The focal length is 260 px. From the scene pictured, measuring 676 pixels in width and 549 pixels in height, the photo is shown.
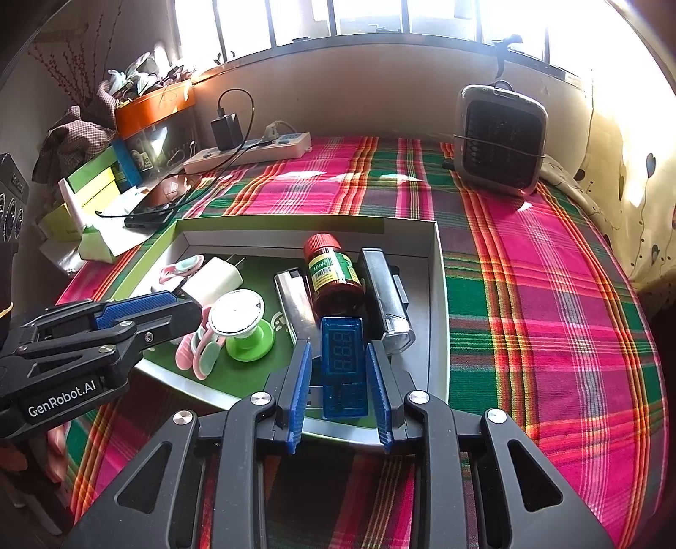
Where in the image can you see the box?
[439,295]

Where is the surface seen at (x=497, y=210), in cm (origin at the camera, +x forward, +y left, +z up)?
(24.0, -17.9, 8.1)

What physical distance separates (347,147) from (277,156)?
0.117 metres

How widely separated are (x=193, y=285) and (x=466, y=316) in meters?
0.193

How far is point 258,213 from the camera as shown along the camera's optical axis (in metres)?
0.271

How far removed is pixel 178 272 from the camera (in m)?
0.186

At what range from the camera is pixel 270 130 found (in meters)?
0.395

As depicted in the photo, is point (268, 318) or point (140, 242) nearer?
point (268, 318)

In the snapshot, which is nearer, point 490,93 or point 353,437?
point 353,437

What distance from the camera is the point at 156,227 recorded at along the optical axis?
11.02 inches

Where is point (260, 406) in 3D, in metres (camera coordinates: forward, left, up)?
(0.074, 0.024, -0.039)

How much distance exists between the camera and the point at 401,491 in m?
0.093

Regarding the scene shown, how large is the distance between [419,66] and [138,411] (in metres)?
0.599

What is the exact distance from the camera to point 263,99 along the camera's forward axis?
45.7 centimetres

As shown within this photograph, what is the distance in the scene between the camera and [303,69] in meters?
0.393

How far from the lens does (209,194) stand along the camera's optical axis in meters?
0.333

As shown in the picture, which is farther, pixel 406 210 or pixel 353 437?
pixel 406 210

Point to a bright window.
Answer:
(372, 16)

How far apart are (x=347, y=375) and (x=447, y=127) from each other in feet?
1.589
